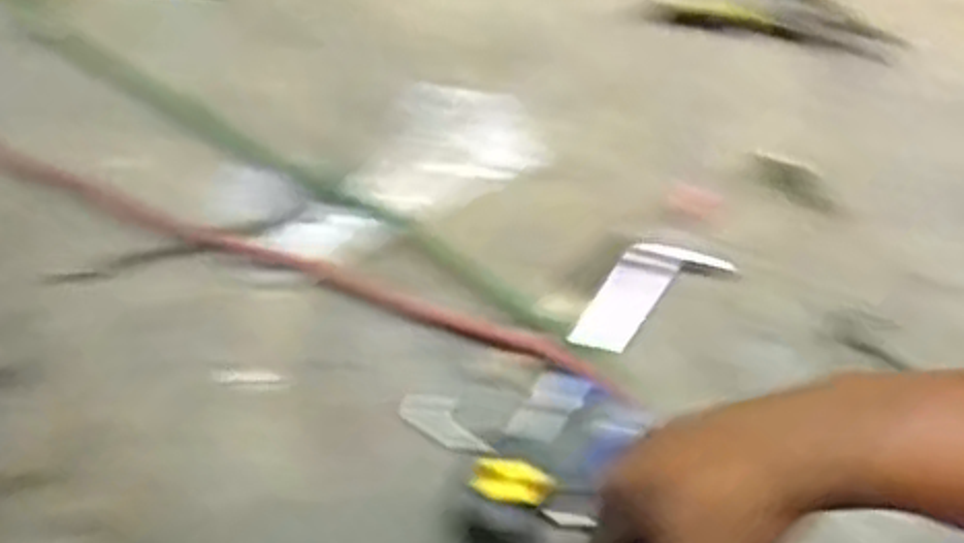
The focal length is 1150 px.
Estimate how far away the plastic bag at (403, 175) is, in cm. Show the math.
Endpoints: (261, 238), (525, 109)
Physical size ≈ 28.4 cm
Size in the image = √((525 - 261)² + (238 - 109)²) = 294 px
Depth = focal length · physical size / size in the image = 1150 · 28.4 / 294 = 111.1 cm
